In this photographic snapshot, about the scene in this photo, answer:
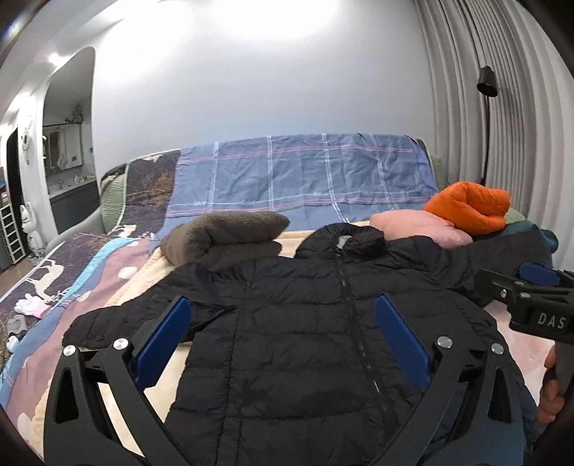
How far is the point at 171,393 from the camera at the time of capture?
0.216 meters

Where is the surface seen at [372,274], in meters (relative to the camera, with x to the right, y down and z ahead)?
(0.174, 0.080, 0.410)

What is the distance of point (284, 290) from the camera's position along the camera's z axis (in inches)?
15.29

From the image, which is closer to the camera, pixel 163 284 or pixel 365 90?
pixel 163 284

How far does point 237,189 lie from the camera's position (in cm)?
111.6

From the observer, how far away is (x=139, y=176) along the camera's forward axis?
1.168 meters

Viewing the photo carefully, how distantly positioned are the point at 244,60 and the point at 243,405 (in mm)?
1597

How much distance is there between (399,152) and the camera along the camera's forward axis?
114.8cm

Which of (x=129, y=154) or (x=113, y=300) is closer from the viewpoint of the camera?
(x=113, y=300)

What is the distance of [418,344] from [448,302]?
332mm

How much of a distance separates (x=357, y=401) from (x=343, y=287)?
0.746 ft

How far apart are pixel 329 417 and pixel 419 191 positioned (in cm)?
123.8

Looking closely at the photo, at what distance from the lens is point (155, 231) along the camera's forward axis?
1002mm

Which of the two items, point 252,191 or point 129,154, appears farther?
point 129,154

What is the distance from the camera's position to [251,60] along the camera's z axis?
109.2 cm

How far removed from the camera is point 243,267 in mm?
457

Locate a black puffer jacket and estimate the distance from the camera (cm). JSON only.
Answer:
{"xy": [305, 322], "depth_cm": 31.9}

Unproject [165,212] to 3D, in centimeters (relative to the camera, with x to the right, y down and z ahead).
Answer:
(-63.9, -11.5, 107.9)
